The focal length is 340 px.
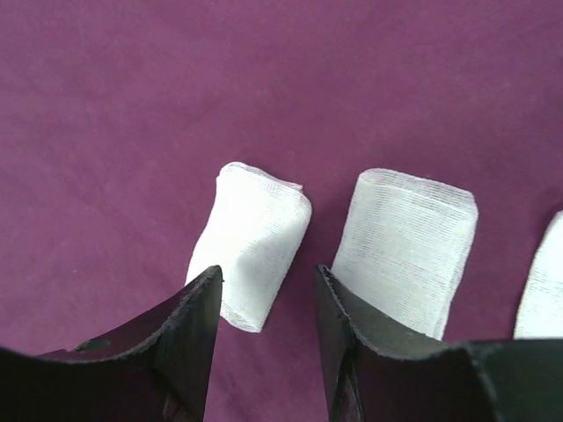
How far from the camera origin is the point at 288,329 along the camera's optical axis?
0.531 feet

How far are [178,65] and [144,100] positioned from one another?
0.084 ft

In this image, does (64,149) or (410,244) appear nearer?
(410,244)

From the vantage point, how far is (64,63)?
18.6cm

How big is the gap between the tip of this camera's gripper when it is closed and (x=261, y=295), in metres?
0.021

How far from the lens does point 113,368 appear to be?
52mm

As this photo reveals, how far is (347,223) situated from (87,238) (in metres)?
0.147

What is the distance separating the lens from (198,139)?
0.166 m

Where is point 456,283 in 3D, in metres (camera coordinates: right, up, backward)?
(0.068, -0.028, -0.137)

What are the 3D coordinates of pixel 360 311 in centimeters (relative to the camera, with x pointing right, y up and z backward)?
(2.0, -2.7, -9.4)

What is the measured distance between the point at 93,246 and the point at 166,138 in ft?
0.254

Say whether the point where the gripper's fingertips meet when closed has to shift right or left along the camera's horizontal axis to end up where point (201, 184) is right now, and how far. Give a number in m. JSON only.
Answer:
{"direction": "left", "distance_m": 0.034}

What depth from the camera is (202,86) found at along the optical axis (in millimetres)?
163

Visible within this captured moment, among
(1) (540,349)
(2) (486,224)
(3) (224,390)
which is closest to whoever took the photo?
(1) (540,349)

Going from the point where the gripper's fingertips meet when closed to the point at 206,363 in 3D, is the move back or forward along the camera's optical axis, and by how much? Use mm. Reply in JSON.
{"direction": "back", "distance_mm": 33}

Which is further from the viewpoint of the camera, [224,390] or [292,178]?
[224,390]

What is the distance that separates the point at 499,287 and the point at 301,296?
8.1 cm

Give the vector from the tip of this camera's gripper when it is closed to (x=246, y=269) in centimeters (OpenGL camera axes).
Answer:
(-1.1, -0.2, -1.5)

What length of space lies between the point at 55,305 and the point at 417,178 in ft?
0.708

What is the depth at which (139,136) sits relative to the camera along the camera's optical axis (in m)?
0.176

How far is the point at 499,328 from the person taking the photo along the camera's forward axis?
0.442 feet

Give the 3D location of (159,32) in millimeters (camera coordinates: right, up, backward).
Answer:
(-63, 89, -167)

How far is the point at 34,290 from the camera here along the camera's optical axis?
0.687 feet

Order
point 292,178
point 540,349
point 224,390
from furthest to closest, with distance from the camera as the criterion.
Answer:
point 224,390 → point 292,178 → point 540,349

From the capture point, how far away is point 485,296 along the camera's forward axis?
0.135 meters
